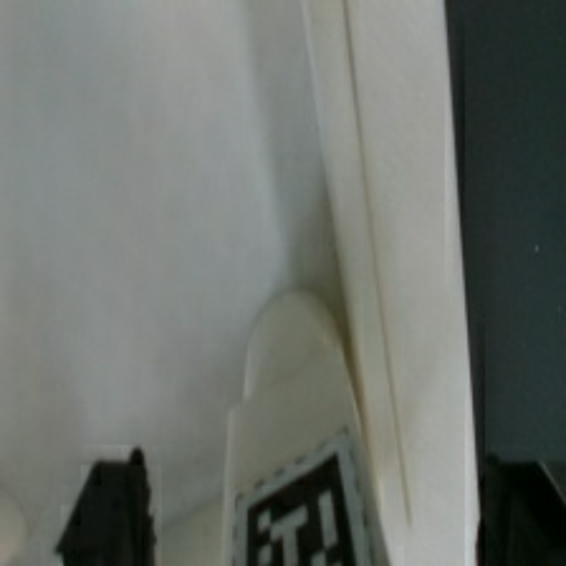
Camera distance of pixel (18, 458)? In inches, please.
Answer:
Roughly 5.2 inches.
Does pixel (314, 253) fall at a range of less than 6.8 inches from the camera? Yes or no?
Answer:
Yes.
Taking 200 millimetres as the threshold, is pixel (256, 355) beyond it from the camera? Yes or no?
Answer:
No.
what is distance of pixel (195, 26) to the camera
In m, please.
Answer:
Roughly 0.109 metres.
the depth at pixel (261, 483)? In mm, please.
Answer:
Roughly 87 millimetres.
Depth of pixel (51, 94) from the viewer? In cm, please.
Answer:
Roughly 10.9 centimetres.
